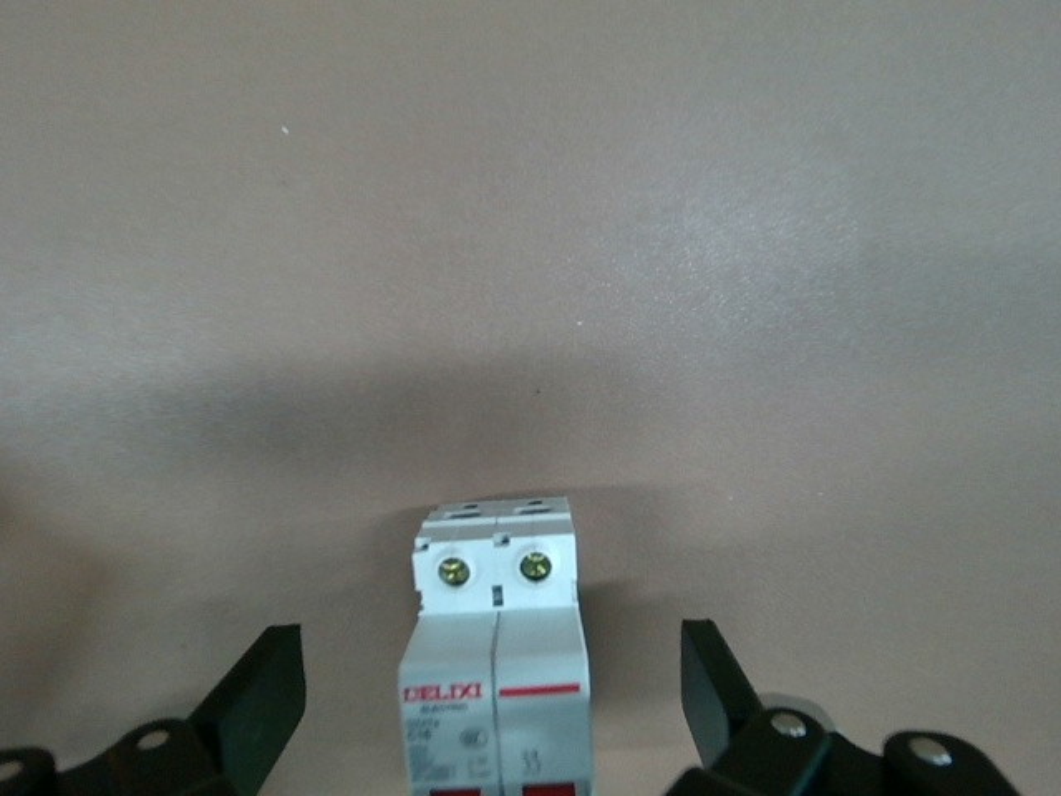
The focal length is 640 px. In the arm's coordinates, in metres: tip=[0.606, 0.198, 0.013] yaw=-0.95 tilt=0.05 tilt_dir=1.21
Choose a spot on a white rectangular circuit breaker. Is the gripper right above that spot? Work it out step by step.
White rectangular circuit breaker: at (494, 667)
Where the gripper would land: (492, 634)
Offset right in the image ≈ 0.003 m
Offset up in the image ≈ 0.011 m (as if seen from straight overhead; perspective puts the point's pixel below the landing spot)
Image right, in the arm's axes = (cos(yaw), sin(yaw)) = (cos(-0.95), sin(-0.95)) = (0.582, -0.813)
Image up, in the arm's axes = (-sin(yaw), cos(yaw)) = (0.813, 0.582)
Move = offset right × image right + offset up × image up = 0.003 × (0.582, -0.813) + 0.011 × (0.813, 0.582) = (0.011, 0.004) m
Target = tip + move = (0.606, 0.198) + (0.011, 0.004) = (0.617, 0.202) m
Length of the move = √(0.011² + 0.004²) = 0.012 m
Lined up (within 0.02 m)? 0.012 < 0.02, so yes
